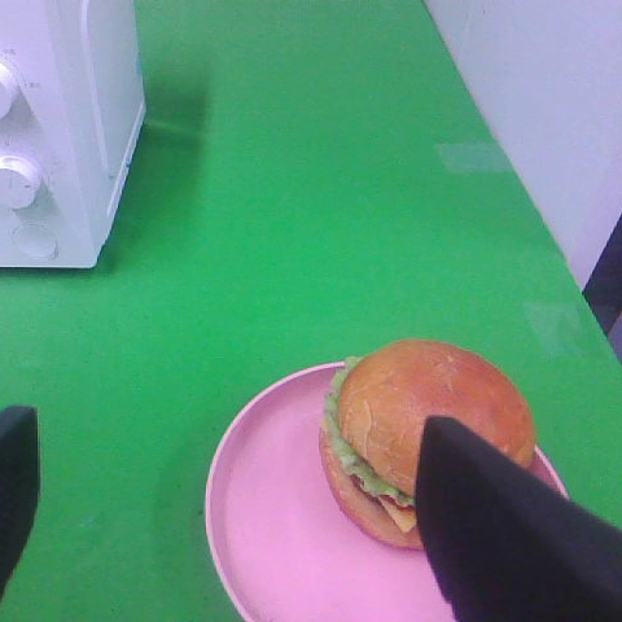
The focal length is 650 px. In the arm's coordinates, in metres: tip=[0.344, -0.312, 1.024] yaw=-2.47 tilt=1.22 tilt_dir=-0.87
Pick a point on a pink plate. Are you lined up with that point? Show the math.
Pink plate: pixel (274, 531)
Going straight down, the gripper lands: below the image
Offset right in the image ≈ 0.012 m
Offset up in the image ≈ 0.127 m
Image right, in the arm's axes = (cos(yaw), sin(yaw)) = (cos(-2.47), sin(-2.47)) = (-0.783, -0.622)
Image up, in the arm's axes = (-sin(yaw), cos(yaw)) = (0.622, -0.783)
Move = offset right * image right + offset up * image up = 0.012 * (-0.783, -0.622) + 0.127 * (0.622, -0.783) = (0.070, -0.107) m
Target = tip + move = (0.344, -0.312) + (0.070, -0.107) = (0.414, -0.419) m
Distance to move = sqrt(0.070^2 + (-0.107)^2) = 0.128 m
Lined up (within 0.02 m)? 0.128 >= 0.02, so no
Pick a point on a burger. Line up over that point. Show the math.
Burger: pixel (391, 408)
Going straight down, the gripper lands: below the image
Offset right in the image ≈ 0.076 m
Offset up in the image ≈ 0.145 m
Image right, in the arm's axes = (cos(yaw), sin(yaw)) = (cos(-2.47), sin(-2.47)) = (-0.783, -0.622)
Image up, in the arm's axes = (-sin(yaw), cos(yaw)) = (0.622, -0.783)
Move = offset right * image right + offset up * image up = 0.076 * (-0.783, -0.622) + 0.145 * (0.622, -0.783) = (0.031, -0.161) m
Target = tip + move = (0.344, -0.312) + (0.031, -0.161) = (0.375, -0.473) m
Distance to move = sqrt(0.031^2 + (-0.161)^2) = 0.164 m
Lined up before moving (within 0.02 m)? 0.164 >= 0.02, so no
